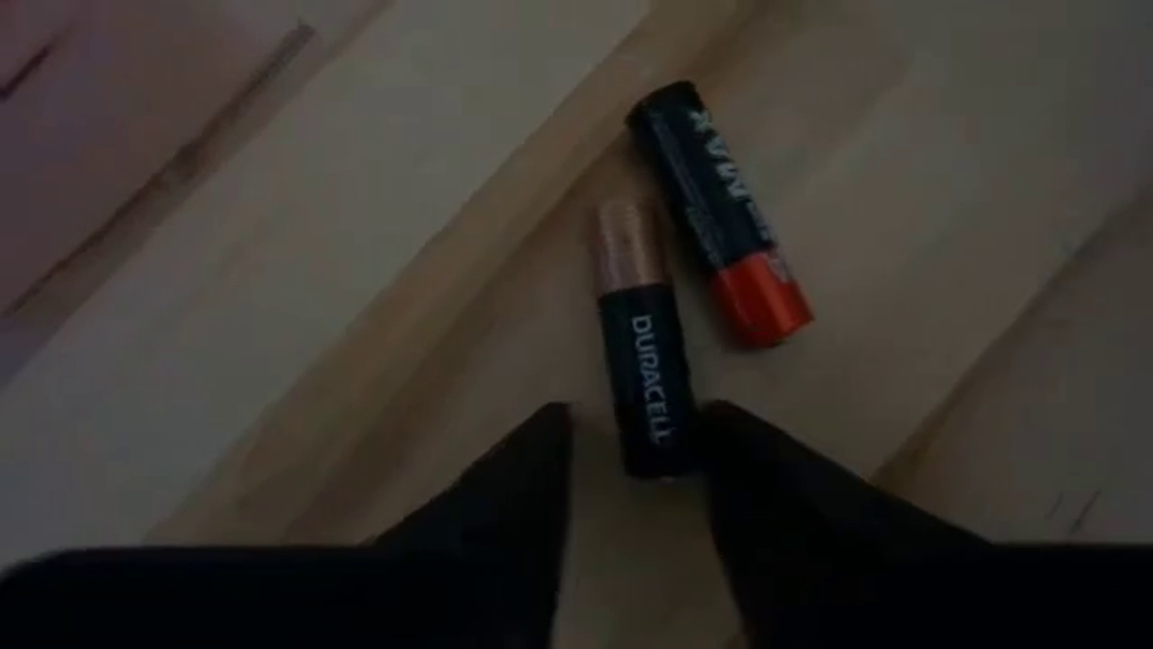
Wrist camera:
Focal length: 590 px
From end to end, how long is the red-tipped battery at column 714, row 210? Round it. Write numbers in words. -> two inches
